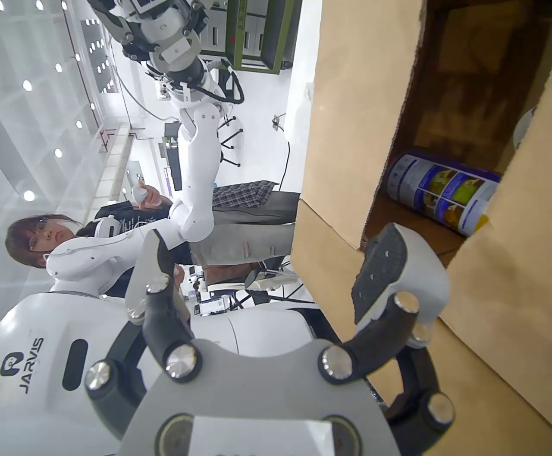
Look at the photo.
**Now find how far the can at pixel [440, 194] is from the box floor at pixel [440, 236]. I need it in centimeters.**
4.4 centimeters

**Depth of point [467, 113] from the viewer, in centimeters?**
20.6 centimeters

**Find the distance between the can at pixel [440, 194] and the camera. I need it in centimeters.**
19.8 centimeters

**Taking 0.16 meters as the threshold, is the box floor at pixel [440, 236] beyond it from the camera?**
Yes

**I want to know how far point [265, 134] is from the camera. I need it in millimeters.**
2180 millimeters

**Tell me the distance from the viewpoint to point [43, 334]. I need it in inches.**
10.7 inches

